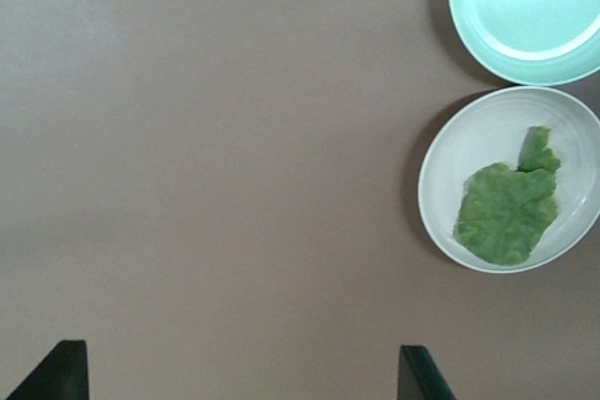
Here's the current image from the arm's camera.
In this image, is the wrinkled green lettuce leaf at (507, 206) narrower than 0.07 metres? No
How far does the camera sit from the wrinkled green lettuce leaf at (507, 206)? The depth is 545 millimetres.
